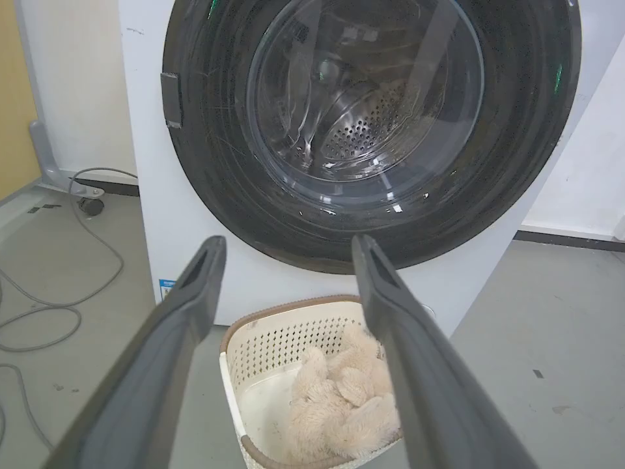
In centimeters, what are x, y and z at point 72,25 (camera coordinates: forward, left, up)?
(76.6, 63.5, 55.6)

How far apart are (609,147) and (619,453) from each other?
0.882 meters

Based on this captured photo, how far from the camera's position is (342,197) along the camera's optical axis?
520mm

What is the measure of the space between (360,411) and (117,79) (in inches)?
39.35

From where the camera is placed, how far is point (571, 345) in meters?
0.794

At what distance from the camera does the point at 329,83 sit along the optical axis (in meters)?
0.437

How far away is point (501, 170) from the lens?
0.437m

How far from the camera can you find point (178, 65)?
348mm

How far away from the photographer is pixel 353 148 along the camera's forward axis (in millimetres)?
493

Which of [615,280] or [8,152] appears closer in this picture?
[8,152]

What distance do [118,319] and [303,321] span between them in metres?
0.400

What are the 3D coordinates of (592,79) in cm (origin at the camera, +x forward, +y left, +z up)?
(40.0, -36.0, 19.8)

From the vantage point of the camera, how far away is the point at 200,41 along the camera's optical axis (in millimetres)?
338

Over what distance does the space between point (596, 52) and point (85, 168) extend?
1257 millimetres

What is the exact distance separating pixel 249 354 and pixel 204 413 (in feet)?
0.407

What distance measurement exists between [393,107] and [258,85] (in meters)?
0.196

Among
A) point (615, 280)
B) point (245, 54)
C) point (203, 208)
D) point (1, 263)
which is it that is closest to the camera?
point (245, 54)

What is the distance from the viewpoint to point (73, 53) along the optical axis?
0.802 meters

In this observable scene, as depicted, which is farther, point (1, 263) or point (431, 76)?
point (1, 263)

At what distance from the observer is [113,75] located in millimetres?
842

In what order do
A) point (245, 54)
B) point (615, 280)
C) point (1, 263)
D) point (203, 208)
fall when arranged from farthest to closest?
1. point (615, 280)
2. point (1, 263)
3. point (203, 208)
4. point (245, 54)

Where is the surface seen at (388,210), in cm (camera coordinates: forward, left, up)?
(50.7, -12.0, 3.8)

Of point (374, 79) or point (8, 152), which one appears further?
point (8, 152)
